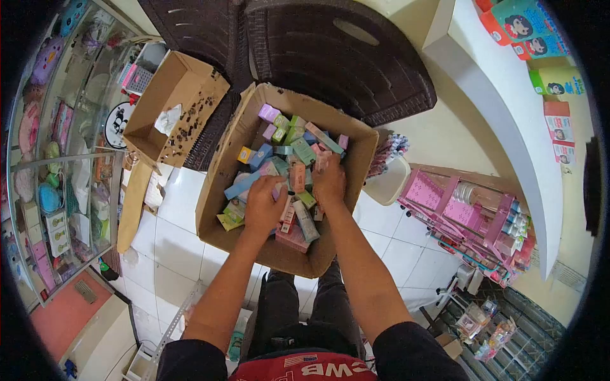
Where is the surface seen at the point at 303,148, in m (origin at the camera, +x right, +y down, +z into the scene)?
(0.009, -0.108, 0.561)

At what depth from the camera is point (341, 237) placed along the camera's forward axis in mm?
379

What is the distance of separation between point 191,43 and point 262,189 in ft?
1.852

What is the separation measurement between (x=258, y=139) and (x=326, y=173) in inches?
11.96

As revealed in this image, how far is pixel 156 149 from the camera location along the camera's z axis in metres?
0.565

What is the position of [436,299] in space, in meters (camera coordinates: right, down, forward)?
(1.512, 1.259, 1.517)

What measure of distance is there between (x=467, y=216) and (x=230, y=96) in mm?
1156

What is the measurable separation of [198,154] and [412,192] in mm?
997

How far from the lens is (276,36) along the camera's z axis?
31.1 cm

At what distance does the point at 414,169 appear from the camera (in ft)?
2.900

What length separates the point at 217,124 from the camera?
624 mm

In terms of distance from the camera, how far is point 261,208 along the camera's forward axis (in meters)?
0.393

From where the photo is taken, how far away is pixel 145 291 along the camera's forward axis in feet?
3.397

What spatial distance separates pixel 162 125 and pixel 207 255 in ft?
3.113

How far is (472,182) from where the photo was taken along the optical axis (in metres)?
0.537

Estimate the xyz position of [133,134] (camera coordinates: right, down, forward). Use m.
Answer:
(-0.568, -0.176, 0.466)

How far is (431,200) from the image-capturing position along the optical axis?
92.8cm
